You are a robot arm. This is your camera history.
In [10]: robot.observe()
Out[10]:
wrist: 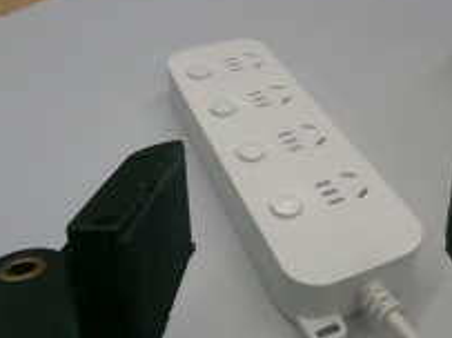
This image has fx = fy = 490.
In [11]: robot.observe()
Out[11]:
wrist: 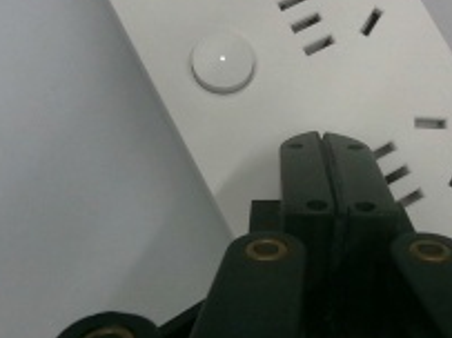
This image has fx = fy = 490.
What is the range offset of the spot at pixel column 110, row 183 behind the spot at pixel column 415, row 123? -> 31 millimeters
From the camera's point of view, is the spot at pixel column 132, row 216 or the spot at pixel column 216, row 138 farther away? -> The spot at pixel column 132, row 216
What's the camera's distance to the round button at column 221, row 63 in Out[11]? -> 113 millimeters
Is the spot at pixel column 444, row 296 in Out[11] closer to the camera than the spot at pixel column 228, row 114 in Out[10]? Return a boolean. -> True
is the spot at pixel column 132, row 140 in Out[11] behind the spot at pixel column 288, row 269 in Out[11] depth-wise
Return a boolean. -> True
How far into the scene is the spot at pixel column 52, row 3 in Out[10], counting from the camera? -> 474 millimeters
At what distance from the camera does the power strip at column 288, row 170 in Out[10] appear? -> 237 millimeters
